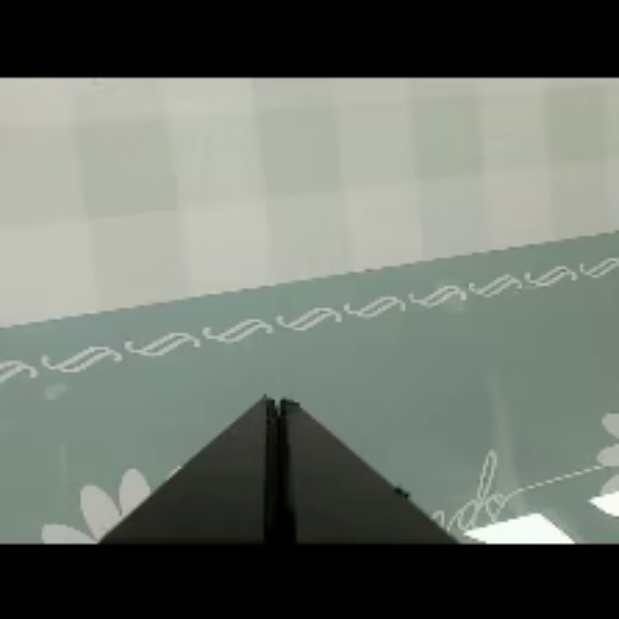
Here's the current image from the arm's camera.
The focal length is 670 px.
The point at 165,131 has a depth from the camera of 0.287 m.
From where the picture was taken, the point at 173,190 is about 0.290 m away.
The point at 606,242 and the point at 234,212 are 0.214 m apart.
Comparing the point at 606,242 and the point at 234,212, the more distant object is the point at 606,242.
